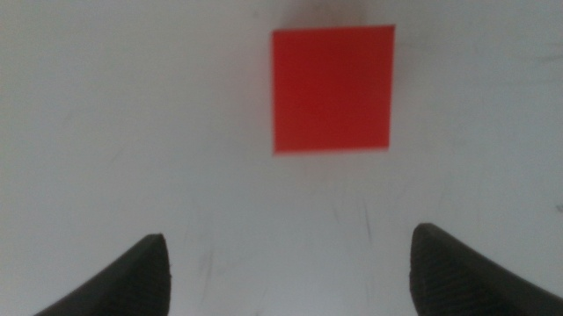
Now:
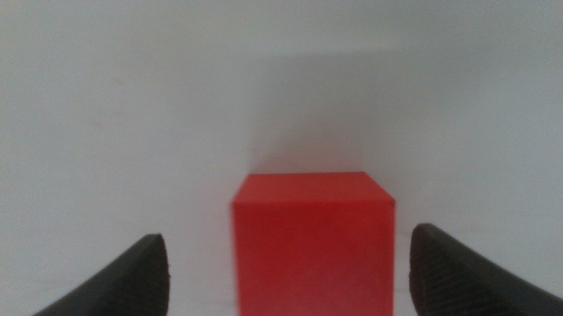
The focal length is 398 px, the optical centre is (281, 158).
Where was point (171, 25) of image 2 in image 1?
out of view
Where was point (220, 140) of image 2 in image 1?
out of view
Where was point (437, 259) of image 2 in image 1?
on the gripper
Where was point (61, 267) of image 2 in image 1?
[413, 28]
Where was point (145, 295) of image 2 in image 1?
on the gripper
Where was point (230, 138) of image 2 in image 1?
out of view
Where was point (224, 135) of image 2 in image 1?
out of view
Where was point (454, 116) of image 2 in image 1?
out of view
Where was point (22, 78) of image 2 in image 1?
out of view
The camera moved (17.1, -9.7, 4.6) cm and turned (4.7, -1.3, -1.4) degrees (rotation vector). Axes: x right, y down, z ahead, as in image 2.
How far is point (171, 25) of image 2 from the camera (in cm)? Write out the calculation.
In image 1: out of view, so can't triangulate
Estimated depth ≈ 15.9 cm
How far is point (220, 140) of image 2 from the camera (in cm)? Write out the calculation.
In image 1: out of view, so can't triangulate
Estimated depth ≈ 16.5 cm
